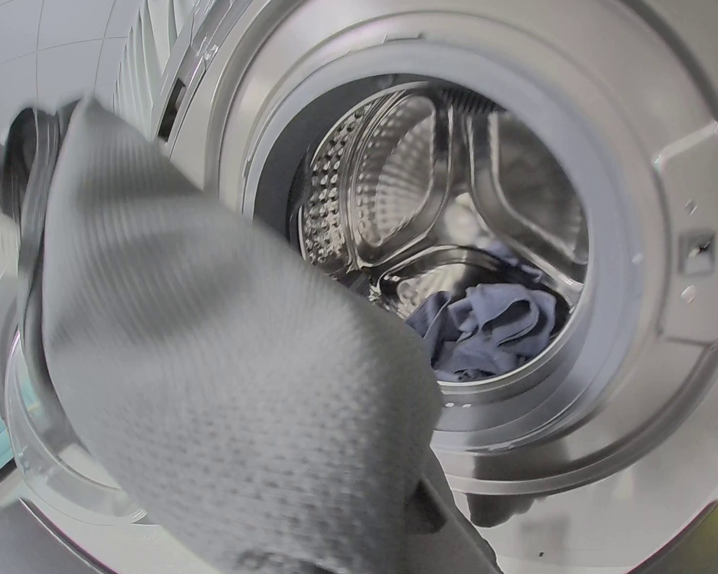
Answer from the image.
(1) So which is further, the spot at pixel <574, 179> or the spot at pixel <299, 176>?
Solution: The spot at pixel <299, 176>
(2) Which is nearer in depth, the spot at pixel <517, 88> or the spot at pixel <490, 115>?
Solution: The spot at pixel <517, 88>
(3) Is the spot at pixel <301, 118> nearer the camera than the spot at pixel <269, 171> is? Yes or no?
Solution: Yes
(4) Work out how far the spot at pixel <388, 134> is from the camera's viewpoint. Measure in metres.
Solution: Approx. 0.417 m
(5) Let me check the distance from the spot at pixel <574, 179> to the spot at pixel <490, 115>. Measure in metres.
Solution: Approx. 0.326 m
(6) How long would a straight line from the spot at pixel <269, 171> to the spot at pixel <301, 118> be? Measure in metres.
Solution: Approx. 0.059 m
